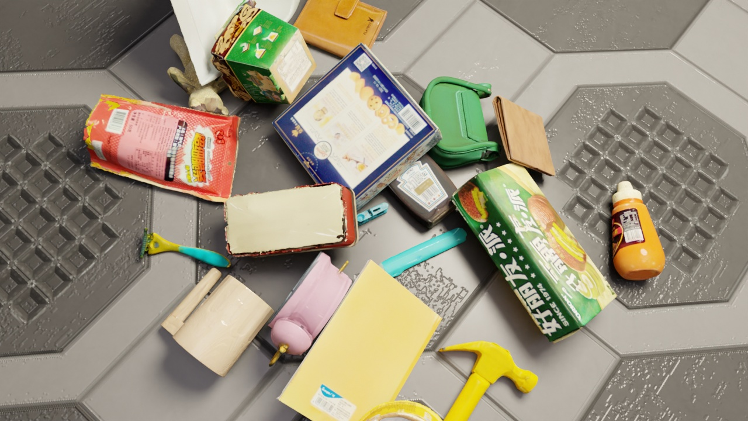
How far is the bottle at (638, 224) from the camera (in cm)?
78.7
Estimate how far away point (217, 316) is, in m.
0.67
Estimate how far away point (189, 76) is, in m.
0.79
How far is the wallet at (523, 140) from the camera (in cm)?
80.7
